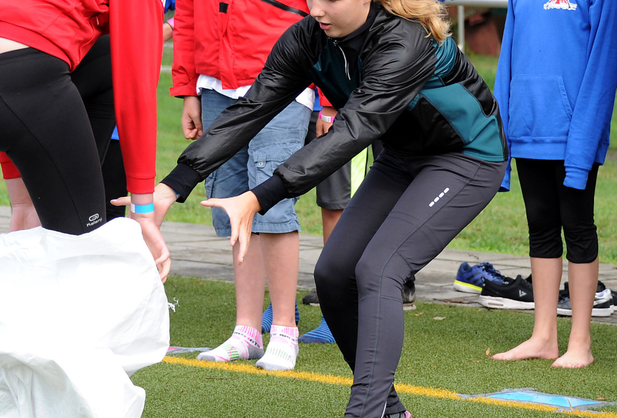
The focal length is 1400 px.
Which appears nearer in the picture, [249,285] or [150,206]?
[150,206]

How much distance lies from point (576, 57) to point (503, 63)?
37 centimetres

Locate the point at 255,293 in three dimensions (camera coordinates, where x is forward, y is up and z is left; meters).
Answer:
(5.90, -0.36, 0.22)

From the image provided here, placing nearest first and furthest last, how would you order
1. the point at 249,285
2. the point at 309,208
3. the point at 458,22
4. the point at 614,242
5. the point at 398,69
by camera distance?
the point at 398,69 → the point at 249,285 → the point at 614,242 → the point at 309,208 → the point at 458,22

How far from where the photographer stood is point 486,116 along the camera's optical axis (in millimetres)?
4516

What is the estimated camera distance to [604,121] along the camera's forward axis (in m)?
5.59

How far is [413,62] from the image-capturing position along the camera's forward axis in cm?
413

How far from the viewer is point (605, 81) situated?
565cm

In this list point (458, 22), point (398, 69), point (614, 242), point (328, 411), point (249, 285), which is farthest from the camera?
point (458, 22)

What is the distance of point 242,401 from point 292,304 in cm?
80

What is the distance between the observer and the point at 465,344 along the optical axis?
20.3 feet

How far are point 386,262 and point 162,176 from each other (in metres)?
8.06

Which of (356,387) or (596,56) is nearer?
(356,387)

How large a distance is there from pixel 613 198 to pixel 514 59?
5.50m

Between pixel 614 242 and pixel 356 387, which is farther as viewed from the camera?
pixel 614 242

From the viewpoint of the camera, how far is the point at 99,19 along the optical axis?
4.47 metres

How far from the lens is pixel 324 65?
14.4 feet

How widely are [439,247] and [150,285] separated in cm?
96

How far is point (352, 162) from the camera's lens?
662cm

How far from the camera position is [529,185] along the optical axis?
19.2 ft

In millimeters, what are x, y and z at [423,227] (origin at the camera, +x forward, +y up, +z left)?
(4297, -56, -355)

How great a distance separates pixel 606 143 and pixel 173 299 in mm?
2492

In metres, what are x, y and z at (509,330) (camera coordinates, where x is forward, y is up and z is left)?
(6.51, -0.57, -0.94)
